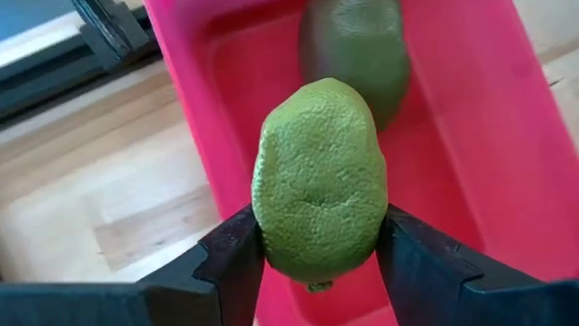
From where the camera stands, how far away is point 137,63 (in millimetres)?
179

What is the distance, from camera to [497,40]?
18.7cm

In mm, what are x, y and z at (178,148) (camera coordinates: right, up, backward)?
(-60, 8, -179)

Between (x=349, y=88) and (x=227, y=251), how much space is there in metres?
0.058

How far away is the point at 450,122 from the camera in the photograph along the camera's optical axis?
183 millimetres

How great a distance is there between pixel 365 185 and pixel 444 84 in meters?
0.129

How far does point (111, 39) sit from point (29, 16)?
2.51 inches

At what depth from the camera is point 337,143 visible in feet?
0.288

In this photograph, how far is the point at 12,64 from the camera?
6.51 inches

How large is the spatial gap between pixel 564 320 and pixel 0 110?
0.223m

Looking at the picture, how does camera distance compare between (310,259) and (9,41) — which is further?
(9,41)

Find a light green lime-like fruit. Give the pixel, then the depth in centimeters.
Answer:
(319, 179), 8.7 centimeters

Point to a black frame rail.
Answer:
(109, 21)

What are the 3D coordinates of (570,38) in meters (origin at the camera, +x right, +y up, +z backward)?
(0.165, 0.073, -0.189)

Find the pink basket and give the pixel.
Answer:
[534, 128]

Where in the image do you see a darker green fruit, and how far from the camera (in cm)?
[357, 46], 13.7 cm

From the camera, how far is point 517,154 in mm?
182

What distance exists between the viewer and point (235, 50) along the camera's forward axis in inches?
7.16

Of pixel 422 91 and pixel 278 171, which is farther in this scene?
pixel 422 91

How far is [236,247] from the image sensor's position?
0.072 m
